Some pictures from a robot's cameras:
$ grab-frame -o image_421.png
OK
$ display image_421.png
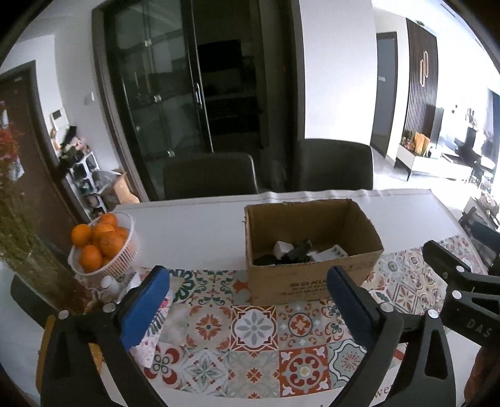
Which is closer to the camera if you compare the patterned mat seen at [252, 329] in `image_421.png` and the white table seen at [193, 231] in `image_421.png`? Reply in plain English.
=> Going with the patterned mat.
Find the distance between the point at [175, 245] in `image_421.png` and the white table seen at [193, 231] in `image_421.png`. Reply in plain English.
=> I get 2.8 inches.
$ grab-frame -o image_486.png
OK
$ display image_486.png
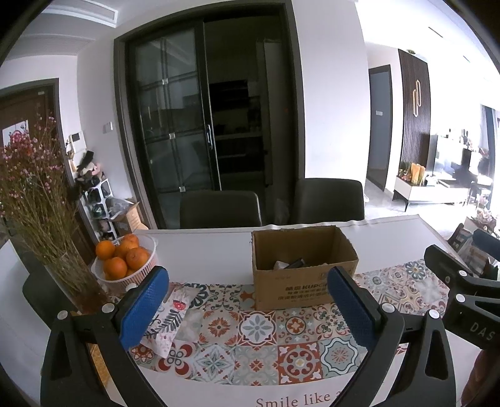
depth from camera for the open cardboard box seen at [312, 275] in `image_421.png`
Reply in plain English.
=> 11.2 inches from the camera.
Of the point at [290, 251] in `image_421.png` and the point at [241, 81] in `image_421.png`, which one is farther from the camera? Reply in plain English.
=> The point at [241, 81] in `image_421.png`, by depth.
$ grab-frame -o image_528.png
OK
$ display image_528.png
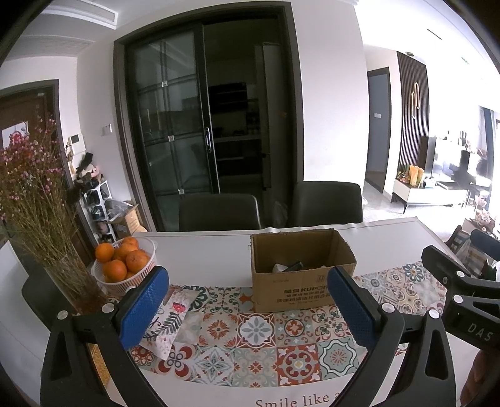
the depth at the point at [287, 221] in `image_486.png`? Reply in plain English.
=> Looks like 77.1 inches.
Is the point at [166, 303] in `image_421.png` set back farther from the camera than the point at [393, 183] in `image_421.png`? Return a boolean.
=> False
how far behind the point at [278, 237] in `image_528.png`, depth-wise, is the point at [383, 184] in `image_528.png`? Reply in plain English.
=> Close to 84.6 inches.
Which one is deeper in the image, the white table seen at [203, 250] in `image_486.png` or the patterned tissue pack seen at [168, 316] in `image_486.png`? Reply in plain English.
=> The white table sits farther back.
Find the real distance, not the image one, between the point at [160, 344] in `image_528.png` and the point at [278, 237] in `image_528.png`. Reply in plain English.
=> Close to 15.9 inches.
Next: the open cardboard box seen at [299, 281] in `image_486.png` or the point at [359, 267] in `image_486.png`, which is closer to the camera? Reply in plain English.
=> The open cardboard box seen at [299, 281] in `image_486.png`.
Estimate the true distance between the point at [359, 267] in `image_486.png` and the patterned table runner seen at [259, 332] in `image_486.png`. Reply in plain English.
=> About 14.9 inches.
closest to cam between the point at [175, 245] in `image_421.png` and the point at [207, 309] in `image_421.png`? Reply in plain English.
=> Looks like the point at [207, 309] in `image_421.png`.
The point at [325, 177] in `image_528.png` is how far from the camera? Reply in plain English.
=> That's 60.7 inches.
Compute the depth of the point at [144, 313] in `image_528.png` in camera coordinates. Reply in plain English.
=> Approximately 3.2 inches.
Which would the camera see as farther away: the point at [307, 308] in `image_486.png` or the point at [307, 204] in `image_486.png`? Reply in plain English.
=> I think the point at [307, 204] in `image_486.png`.
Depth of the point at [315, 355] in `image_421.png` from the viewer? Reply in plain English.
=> 10.8 inches or so.
